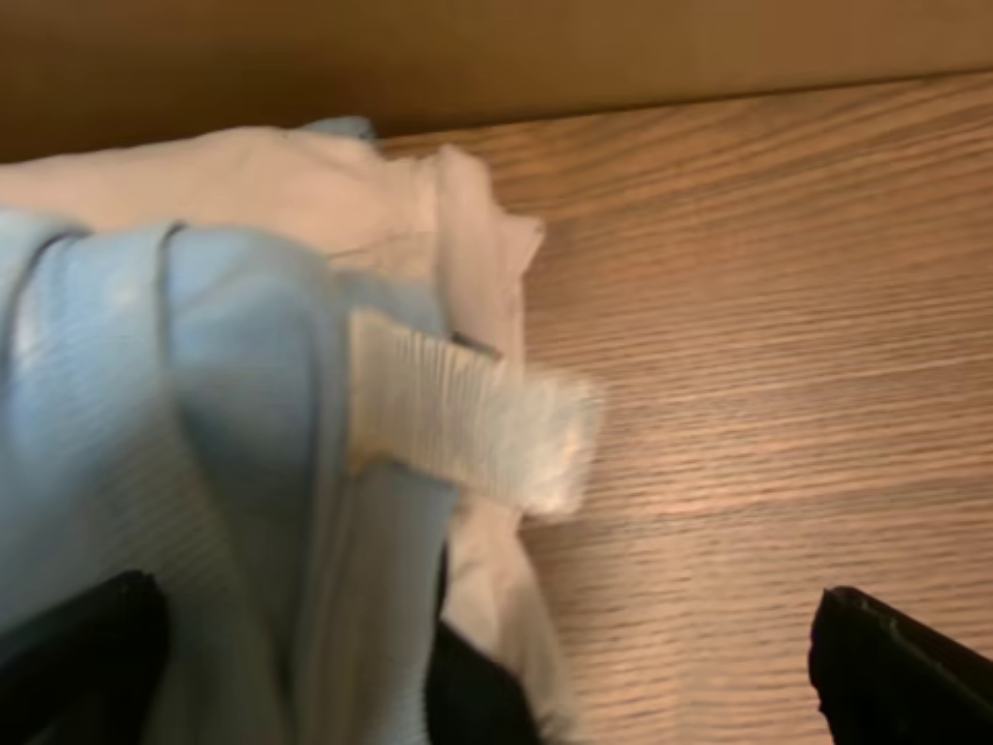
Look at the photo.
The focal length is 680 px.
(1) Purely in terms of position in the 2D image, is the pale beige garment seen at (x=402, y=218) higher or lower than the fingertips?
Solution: The pale beige garment seen at (x=402, y=218) is higher in the 2D image.
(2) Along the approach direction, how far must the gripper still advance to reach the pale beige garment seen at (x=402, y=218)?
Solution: The pale beige garment seen at (x=402, y=218): 13.4 centimeters.
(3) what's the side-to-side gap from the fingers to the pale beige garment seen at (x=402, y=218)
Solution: Close to 2.8 centimeters to the left.
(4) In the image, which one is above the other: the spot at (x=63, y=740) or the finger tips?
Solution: The finger tips appear above the spot at (x=63, y=740) in the image.
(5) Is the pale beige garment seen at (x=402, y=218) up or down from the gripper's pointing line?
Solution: Move up.
